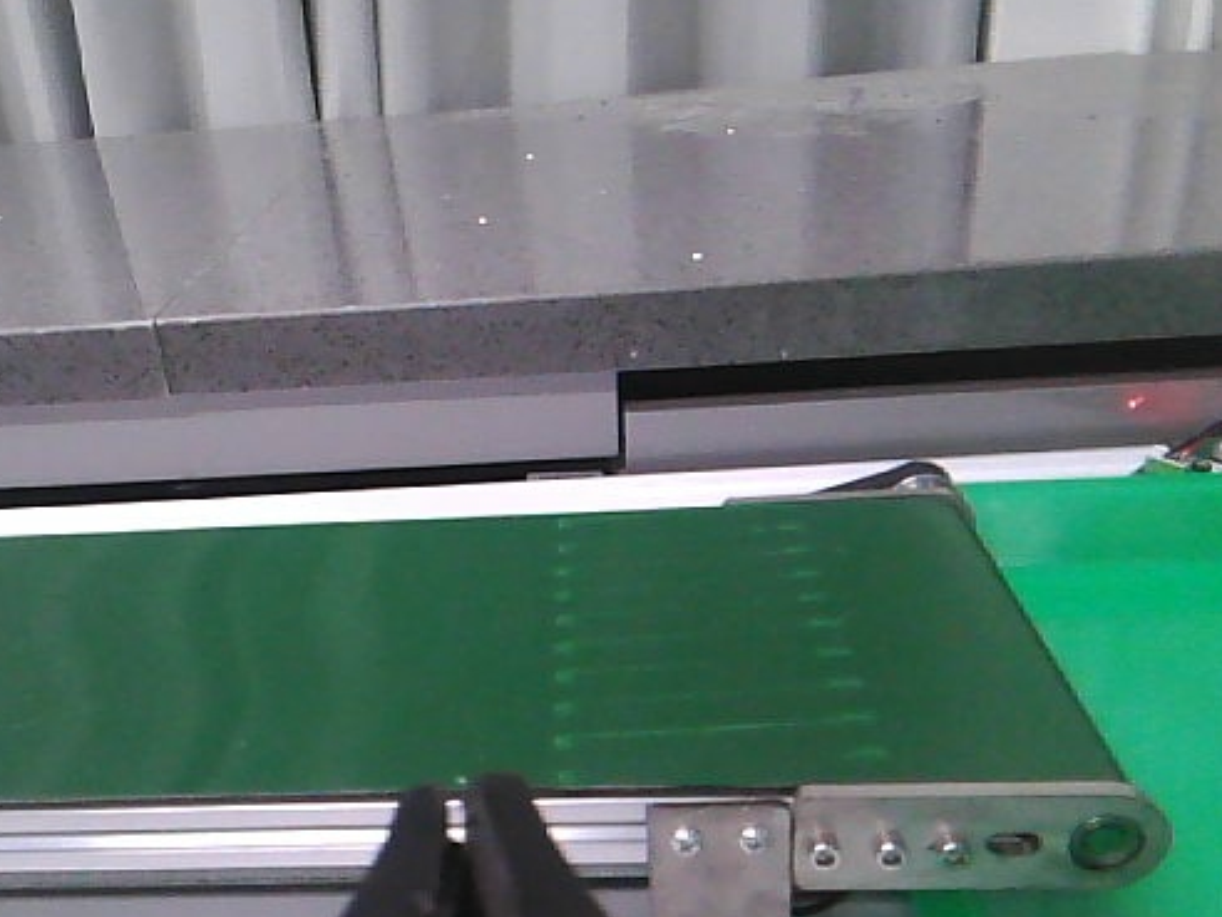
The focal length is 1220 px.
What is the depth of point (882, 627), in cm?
34.5
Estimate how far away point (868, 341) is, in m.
0.560
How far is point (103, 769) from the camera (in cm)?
32.0
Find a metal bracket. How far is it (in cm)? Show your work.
Pixel: (721, 851)
Opposite edges: (654, 908), (788, 908)
Apparent size = 788 - 654 = 134 px
Physical size: about 3.2 cm
Distance = focal length * physical size / apparent size = 1220 * 3.2 / 134 = 29.1 cm
